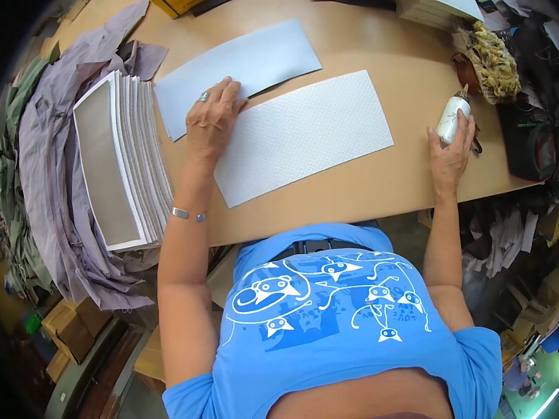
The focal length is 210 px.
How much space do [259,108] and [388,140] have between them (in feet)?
0.677

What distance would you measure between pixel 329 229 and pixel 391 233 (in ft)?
3.404

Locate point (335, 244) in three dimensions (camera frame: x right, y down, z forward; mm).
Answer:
(79, 49, 293)

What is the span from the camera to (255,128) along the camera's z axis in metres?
0.305

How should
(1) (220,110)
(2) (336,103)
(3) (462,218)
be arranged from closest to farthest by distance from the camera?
1. (1) (220,110)
2. (2) (336,103)
3. (3) (462,218)

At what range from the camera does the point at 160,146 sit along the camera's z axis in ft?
1.018

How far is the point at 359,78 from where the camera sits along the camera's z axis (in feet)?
0.875

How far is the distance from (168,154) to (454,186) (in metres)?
0.474

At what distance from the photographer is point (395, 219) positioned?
1.134m

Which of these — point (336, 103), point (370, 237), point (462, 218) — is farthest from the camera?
point (462, 218)

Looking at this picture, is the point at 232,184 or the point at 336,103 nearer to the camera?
the point at 336,103

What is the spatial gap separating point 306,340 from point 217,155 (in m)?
0.244

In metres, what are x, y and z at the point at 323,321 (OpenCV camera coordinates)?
(0.038, 0.102, 0.172)

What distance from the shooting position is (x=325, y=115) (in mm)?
292

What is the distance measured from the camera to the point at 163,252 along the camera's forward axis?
0.262m

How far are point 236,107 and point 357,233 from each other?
261 millimetres

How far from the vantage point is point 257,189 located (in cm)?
33.3

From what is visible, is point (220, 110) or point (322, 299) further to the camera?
point (220, 110)

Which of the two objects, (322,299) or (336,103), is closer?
(322,299)

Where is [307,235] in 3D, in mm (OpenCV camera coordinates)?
(39, 37, 302)

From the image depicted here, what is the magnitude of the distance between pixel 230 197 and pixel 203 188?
7.2 cm

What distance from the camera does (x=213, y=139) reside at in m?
0.255

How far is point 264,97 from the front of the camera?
0.944 ft
